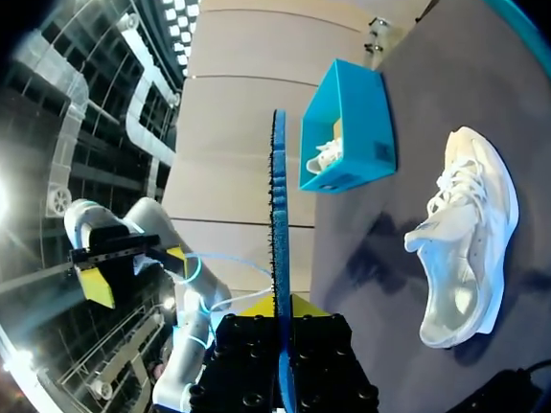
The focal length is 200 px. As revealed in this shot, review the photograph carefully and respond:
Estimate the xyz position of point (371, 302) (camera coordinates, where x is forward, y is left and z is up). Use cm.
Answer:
(42.9, -24.3, -24.1)

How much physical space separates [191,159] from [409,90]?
1856 mm

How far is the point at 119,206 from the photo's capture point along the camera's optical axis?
4.478m

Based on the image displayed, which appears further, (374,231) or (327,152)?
(327,152)

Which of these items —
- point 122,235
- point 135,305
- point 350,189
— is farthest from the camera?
point 135,305

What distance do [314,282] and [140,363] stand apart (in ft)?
22.821

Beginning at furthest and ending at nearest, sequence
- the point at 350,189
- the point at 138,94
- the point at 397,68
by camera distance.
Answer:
1. the point at 138,94
2. the point at 350,189
3. the point at 397,68

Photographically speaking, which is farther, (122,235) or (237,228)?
(237,228)

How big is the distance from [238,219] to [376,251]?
135.3 cm

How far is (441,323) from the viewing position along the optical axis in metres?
0.147

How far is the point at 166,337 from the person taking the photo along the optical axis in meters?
5.391

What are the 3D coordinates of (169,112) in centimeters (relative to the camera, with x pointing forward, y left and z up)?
(555.5, 355.7, 318.5)

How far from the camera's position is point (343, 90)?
0.392m

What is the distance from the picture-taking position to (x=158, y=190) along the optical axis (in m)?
6.075

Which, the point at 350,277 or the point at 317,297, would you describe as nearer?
the point at 350,277

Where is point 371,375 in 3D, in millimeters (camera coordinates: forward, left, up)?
(334, -241, -425)

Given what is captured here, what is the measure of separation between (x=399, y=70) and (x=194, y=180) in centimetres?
174.1

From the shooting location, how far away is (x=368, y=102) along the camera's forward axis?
15.68 inches

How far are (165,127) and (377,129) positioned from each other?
23.024ft

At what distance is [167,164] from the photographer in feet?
20.172

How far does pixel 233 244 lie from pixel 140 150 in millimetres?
5342

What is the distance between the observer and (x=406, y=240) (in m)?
0.163

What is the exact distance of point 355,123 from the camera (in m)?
0.386
